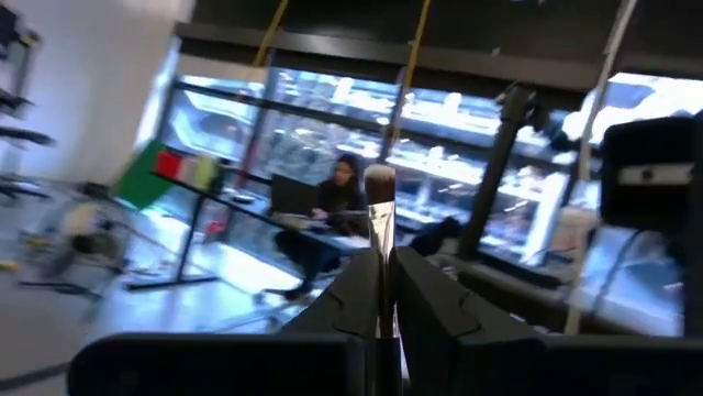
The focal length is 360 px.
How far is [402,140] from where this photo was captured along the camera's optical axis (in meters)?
3.358

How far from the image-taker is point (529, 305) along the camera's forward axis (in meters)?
0.620

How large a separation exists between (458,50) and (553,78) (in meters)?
0.803

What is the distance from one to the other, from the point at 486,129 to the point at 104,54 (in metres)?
3.971

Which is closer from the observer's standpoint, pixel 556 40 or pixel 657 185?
pixel 657 185

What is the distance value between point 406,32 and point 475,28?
61.1cm

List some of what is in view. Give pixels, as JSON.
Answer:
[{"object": "person", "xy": [335, 204]}, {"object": "silver ferrule", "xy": [381, 241]}]

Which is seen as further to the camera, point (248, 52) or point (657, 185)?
point (248, 52)

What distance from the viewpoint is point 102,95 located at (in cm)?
381.5

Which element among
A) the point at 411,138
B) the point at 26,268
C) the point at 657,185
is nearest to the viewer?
the point at 657,185

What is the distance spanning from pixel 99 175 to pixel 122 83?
1.070m

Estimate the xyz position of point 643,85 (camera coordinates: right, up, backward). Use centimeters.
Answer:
(202.1, 81.2, -246.5)

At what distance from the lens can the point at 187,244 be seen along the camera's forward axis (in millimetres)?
2588

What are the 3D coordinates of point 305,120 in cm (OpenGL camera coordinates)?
(-51.2, 84.5, -372.8)

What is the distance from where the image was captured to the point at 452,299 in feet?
0.235

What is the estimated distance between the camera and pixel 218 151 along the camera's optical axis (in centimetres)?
407.4

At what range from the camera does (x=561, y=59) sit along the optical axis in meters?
2.702

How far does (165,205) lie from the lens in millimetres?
3954
